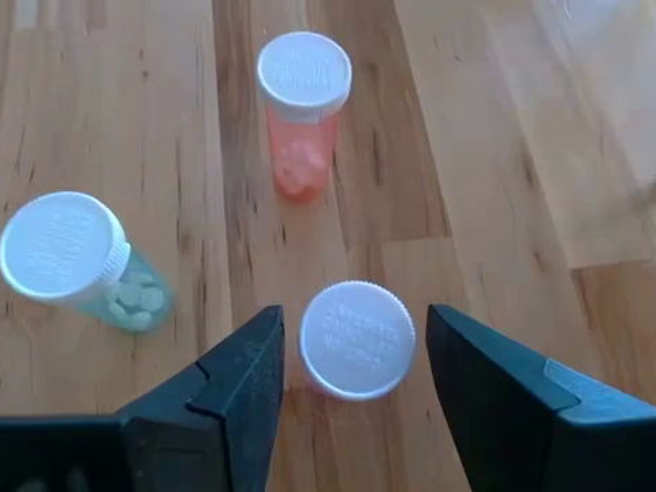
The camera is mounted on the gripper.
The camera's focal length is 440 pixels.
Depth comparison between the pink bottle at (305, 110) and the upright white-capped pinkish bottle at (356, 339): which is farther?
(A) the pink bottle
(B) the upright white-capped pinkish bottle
(A) the pink bottle
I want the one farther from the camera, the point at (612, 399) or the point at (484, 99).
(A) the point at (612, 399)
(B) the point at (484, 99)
(B) the point at (484, 99)
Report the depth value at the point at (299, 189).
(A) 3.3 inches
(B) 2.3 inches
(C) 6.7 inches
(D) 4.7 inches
(C) 6.7 inches
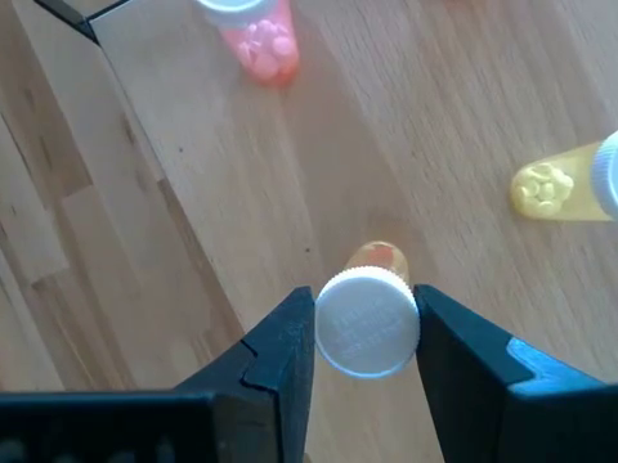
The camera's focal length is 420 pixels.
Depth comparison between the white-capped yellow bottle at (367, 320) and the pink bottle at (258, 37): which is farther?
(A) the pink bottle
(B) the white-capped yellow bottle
(A) the pink bottle
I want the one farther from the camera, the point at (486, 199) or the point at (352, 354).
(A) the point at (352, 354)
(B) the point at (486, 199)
(B) the point at (486, 199)
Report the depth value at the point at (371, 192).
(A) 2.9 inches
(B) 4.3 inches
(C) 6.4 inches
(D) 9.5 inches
(C) 6.4 inches
